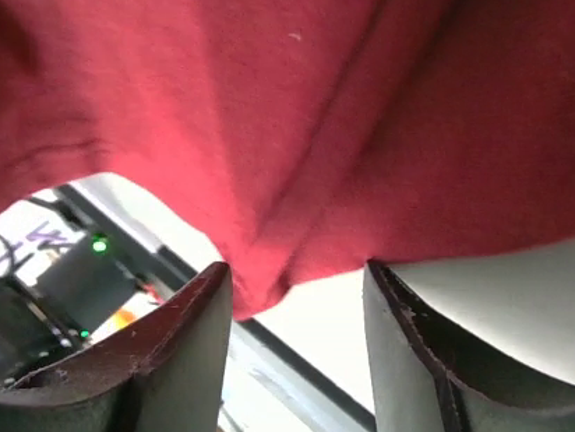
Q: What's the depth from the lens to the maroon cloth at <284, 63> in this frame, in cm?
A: 10.3 centimeters
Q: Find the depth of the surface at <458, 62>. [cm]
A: 8.2 centimeters
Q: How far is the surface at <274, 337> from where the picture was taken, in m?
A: 0.328 meters
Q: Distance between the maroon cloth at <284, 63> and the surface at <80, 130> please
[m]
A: 0.098 meters
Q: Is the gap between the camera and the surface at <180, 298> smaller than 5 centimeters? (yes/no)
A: no
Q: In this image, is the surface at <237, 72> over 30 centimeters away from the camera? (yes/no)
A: no
